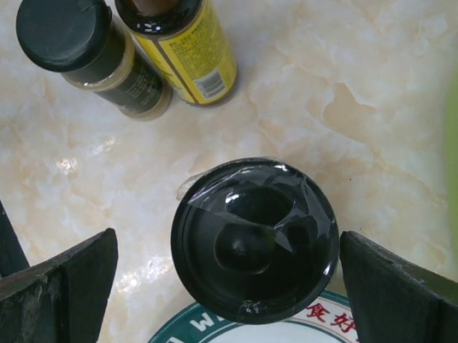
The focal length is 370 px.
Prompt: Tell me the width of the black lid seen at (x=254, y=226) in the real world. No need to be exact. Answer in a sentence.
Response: The width across the black lid seen at (x=254, y=226) works out to 6 cm.

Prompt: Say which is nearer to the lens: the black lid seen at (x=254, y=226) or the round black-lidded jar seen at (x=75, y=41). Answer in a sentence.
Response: Of the black lid seen at (x=254, y=226) and the round black-lidded jar seen at (x=75, y=41), nearest the camera position is the black lid.

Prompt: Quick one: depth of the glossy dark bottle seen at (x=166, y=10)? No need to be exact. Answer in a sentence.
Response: The camera sees the glossy dark bottle seen at (x=166, y=10) at a depth of 14 cm.

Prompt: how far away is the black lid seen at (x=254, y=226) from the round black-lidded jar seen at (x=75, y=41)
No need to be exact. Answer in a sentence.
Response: The straight-line distance between the round black-lidded jar seen at (x=75, y=41) and the black lid seen at (x=254, y=226) is 10 cm.

